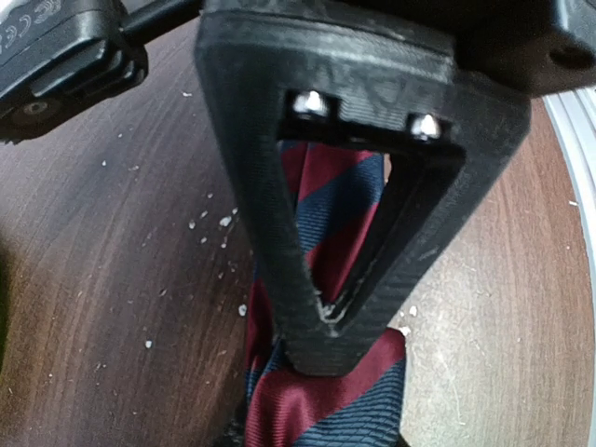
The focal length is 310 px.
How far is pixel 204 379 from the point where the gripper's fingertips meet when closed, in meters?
0.04

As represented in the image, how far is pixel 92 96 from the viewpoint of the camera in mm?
76

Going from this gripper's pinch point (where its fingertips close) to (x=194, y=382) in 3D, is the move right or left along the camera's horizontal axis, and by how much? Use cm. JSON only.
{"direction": "left", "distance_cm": 4.3}

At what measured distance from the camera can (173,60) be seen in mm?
198

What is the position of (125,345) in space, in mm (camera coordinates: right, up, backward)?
(-74, -46, -108)

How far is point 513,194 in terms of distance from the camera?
139mm

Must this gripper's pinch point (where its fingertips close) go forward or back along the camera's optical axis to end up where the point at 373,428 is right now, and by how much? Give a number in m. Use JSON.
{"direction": "back", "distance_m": 0.028}

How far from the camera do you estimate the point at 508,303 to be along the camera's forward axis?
4.46 inches

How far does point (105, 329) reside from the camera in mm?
111

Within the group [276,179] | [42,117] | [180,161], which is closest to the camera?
[276,179]

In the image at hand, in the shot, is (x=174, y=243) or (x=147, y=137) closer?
(x=174, y=243)

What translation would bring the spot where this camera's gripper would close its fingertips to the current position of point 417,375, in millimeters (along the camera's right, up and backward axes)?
(40, 0, -9)

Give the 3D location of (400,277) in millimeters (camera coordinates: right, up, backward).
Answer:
(19, -9, -62)

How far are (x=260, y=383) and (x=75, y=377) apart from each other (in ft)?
0.29

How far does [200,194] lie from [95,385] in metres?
0.10

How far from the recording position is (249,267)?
4.87 inches

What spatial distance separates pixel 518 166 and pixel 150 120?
218 mm

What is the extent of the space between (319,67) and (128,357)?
0.406 feet

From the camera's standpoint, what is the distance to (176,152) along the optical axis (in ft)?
0.50

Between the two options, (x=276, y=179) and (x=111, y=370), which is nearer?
(x=276, y=179)

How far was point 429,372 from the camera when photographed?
0.10 m

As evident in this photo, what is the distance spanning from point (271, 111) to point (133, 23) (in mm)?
72

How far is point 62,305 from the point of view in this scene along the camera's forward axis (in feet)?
0.38

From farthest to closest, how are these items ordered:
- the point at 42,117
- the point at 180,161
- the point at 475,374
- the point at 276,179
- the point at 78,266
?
the point at 180,161 → the point at 78,266 → the point at 475,374 → the point at 42,117 → the point at 276,179

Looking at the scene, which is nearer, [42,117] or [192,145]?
[42,117]

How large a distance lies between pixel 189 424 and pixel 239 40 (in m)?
0.12

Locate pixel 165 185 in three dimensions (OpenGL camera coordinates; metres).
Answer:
(-0.070, 0.023, -0.144)
